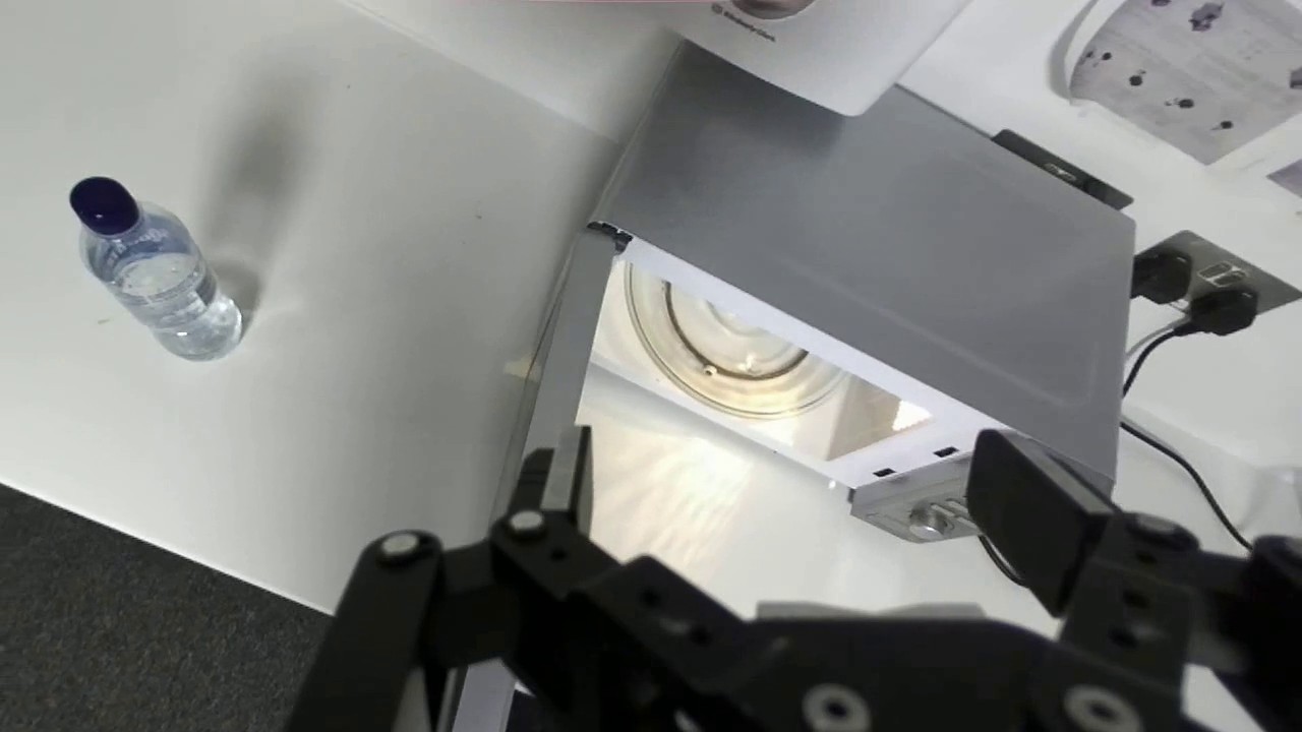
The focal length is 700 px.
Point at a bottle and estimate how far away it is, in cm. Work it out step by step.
Location: (167, 279)
Endpoints: (118, 301), (189, 234)
Size in pixels = √((189 - 118)² + (301 - 234)²) = 98 px
Real size ≈ 6.5 cm
Distance from the camera = focal length · real size / size in pixels = 700 · 6.5 / 98 = 46.4 cm
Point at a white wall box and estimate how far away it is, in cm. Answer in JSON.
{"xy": [853, 52], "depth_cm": 48.7}
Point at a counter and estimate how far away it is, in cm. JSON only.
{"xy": [387, 406], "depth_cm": 64.1}
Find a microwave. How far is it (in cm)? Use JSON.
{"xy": [875, 254], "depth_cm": 54.3}
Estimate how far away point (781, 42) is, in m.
0.496
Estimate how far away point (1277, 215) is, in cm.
62.3
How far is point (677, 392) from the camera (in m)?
0.688
